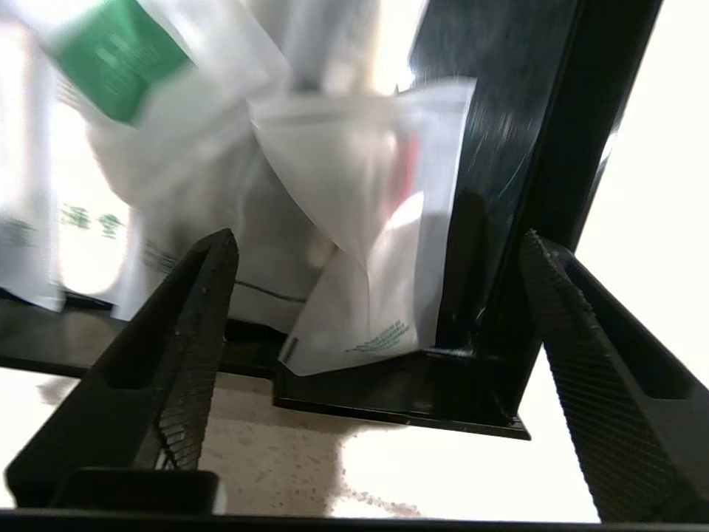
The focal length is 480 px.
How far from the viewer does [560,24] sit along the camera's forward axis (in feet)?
0.499

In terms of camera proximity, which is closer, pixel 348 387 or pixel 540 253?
pixel 540 253

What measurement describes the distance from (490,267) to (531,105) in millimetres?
58

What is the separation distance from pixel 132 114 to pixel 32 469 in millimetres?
112

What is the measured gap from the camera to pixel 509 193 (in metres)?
0.172

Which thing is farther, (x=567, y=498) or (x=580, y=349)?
(x=567, y=498)

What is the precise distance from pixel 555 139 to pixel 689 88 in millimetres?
64

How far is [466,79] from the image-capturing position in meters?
0.157

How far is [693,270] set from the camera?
0.197 meters

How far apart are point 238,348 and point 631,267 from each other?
0.157 m

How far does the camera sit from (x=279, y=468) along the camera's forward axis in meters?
0.213

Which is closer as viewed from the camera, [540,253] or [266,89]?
[540,253]

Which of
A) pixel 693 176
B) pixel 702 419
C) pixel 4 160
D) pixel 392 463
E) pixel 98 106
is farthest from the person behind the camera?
pixel 392 463

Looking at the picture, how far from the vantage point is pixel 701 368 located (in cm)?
21.1

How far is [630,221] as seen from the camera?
19.0 cm

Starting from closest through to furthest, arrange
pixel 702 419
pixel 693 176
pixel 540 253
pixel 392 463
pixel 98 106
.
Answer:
pixel 702 419 < pixel 540 253 < pixel 98 106 < pixel 693 176 < pixel 392 463

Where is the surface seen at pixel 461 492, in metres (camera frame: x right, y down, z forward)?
(0.049, 0.105, 0.222)

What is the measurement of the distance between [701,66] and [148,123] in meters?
0.188

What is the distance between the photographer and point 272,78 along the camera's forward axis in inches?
5.45

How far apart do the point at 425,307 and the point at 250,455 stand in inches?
4.32

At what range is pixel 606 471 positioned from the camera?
61 mm

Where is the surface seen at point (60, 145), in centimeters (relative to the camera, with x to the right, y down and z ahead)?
(-10.2, -4.2, 16.4)

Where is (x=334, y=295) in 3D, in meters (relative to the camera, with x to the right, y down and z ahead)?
(-0.007, 0.010, 0.156)
